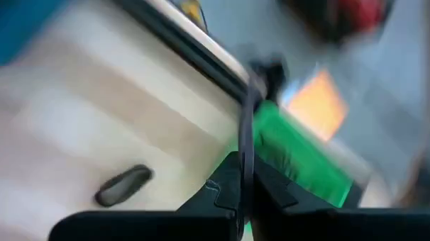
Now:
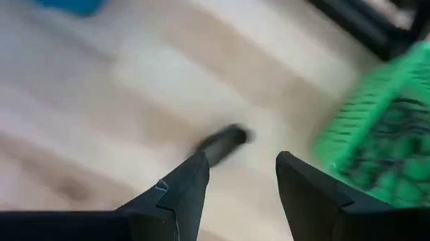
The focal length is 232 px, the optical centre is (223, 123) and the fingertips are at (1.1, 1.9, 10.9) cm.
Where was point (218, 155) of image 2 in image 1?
[124, 192]
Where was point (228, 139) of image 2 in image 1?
[134, 177]
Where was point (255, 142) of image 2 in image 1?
[156, 179]
